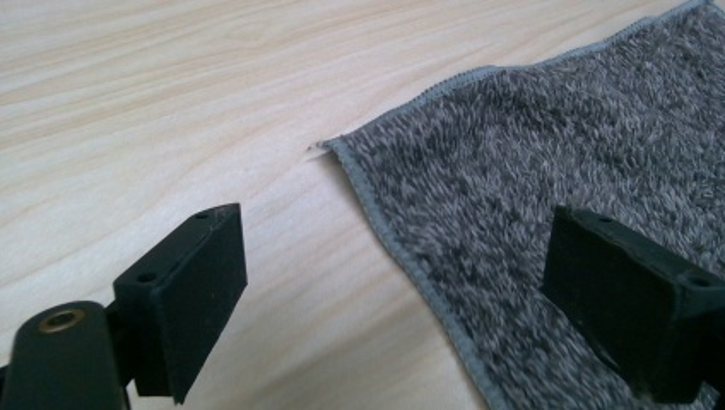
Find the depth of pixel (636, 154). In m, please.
It's 0.156 m away.
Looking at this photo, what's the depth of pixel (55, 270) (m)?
The camera is 0.113 m from pixel (55, 270).
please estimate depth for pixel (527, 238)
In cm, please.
14.0 cm, roughly.
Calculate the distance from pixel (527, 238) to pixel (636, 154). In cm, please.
Looks like 6.6 cm.
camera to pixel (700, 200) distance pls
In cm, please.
Roughly 15.5 cm from the viewpoint.
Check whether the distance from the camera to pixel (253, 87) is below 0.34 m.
Yes.
